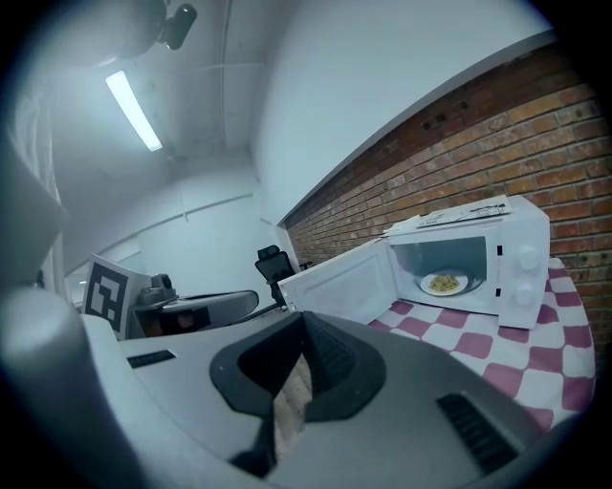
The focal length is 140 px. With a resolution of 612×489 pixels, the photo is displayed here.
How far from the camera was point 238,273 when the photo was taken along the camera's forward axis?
2275 mm

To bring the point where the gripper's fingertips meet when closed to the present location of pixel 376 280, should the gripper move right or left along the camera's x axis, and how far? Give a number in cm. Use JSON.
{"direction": "right", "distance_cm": 23.3}

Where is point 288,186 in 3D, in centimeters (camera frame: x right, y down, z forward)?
(-19.1, -59.6, 152.9)

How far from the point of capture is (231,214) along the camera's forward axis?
2311 mm

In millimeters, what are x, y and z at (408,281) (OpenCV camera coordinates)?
(386, 153, 463)

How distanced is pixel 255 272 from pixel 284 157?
1.87 m

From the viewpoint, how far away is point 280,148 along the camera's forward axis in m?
1.37

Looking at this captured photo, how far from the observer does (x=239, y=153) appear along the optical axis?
2.41m

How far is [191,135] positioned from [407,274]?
3.12m

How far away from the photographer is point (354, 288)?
0.41m

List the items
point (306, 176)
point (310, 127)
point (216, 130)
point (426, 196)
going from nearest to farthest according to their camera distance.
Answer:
point (426, 196), point (310, 127), point (306, 176), point (216, 130)

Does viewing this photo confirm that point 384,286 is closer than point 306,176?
Yes

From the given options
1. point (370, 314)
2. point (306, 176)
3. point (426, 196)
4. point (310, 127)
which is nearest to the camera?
point (370, 314)

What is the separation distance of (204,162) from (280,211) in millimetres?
1827

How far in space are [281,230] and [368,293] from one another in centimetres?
226.1

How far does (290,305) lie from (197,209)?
258.0cm

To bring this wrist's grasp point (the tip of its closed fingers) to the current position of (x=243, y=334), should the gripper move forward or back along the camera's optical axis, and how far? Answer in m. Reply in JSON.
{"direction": "back", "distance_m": 0.043}

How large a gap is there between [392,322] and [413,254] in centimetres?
30.4

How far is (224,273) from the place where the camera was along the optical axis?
2.18 metres

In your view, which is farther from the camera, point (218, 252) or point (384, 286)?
point (218, 252)

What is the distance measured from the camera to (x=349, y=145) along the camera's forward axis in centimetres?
67.3

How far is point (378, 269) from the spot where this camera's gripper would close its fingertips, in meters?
0.41

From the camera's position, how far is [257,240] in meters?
2.45

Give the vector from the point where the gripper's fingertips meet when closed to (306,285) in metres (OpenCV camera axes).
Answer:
(0.009, 0.065, 0.264)

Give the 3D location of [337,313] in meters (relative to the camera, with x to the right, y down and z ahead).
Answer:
(0.091, 0.213, 0.387)

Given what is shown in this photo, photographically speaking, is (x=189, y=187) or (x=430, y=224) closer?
(x=430, y=224)

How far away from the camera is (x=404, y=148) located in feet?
1.79
